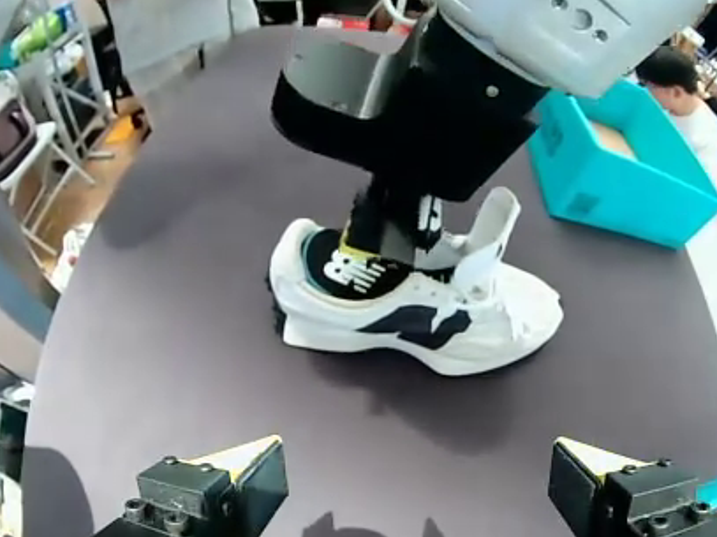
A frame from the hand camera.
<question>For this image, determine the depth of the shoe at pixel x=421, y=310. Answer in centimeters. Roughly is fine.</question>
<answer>approx. 30 cm</answer>
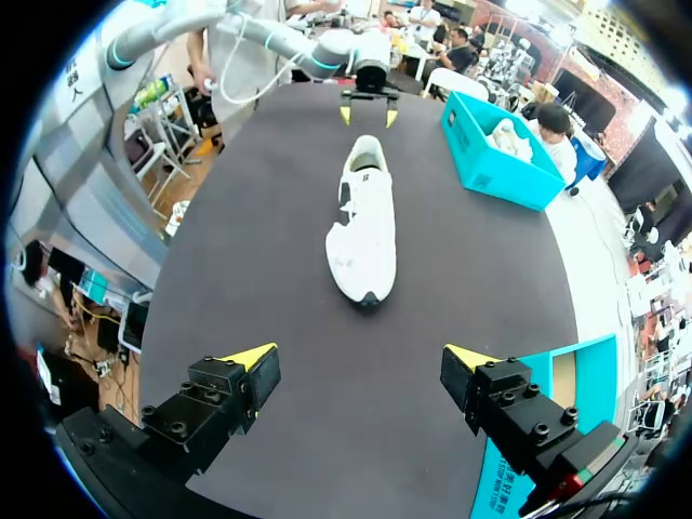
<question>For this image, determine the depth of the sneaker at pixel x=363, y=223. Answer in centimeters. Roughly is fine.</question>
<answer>approx. 33 cm</answer>
